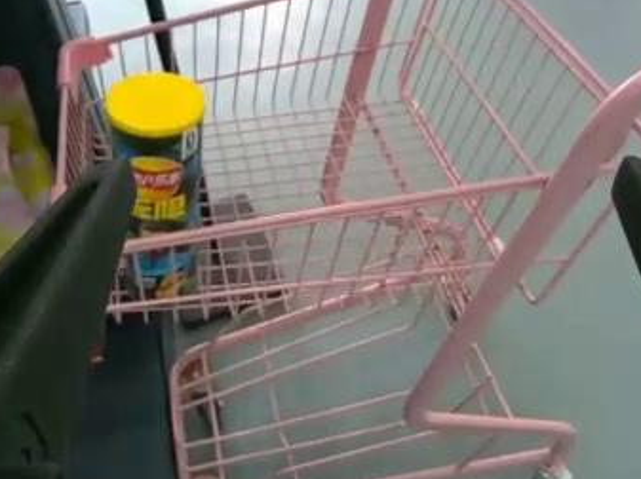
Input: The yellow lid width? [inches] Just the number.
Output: 2.7
